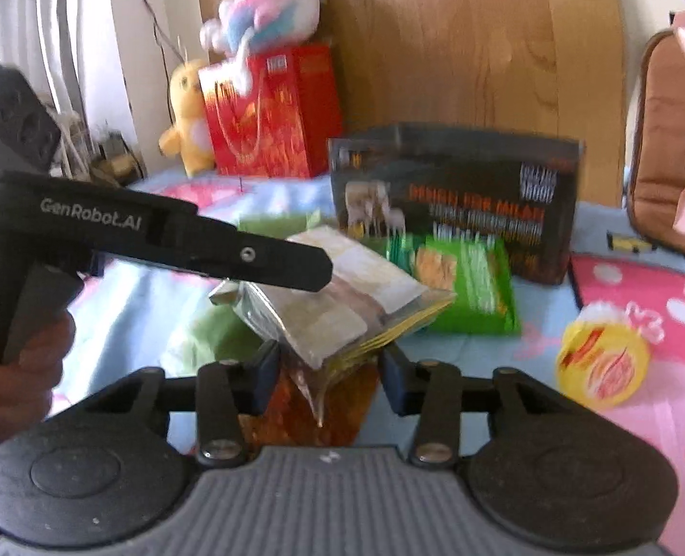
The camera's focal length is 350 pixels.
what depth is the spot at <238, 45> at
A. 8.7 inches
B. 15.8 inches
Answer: B.
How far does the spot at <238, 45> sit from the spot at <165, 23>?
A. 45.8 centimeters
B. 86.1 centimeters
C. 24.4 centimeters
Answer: A.
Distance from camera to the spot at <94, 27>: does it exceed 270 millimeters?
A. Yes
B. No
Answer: A.
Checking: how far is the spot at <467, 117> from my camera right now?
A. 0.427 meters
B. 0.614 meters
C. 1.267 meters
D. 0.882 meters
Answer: A.
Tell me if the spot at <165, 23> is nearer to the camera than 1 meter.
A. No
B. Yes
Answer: B.
